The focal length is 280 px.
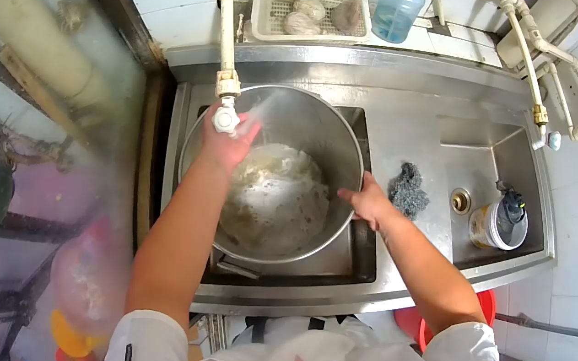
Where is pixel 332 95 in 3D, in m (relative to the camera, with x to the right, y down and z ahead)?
(0.131, -0.257, 0.818)

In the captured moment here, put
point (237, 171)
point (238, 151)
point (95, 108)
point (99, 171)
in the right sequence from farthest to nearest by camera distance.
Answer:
point (237, 171) > point (99, 171) > point (95, 108) > point (238, 151)

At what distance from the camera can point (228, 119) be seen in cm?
42.4

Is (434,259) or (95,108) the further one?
(95,108)

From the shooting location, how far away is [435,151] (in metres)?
0.791

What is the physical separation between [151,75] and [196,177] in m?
0.513

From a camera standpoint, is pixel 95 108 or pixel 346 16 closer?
pixel 95 108

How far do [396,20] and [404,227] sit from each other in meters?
0.603

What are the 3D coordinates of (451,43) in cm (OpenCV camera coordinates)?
(56.4, -47.0, 76.7)

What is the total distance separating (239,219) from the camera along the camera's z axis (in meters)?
0.942

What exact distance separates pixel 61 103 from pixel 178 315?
1.761ft

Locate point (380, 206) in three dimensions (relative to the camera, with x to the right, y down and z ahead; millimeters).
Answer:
(168, 49, 499)

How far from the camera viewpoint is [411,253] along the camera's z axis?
42.5cm

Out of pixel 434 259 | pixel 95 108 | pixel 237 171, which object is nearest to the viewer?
pixel 434 259

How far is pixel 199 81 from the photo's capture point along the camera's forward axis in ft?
2.618

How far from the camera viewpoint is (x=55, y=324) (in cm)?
92.7

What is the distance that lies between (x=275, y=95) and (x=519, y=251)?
125.4 centimetres

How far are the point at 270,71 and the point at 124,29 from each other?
42.8 centimetres

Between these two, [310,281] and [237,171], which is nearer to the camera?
[310,281]

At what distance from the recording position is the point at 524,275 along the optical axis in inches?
28.50

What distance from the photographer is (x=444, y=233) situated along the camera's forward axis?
2.404 feet

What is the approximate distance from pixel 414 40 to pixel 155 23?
0.772m

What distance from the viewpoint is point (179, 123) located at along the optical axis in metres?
0.761
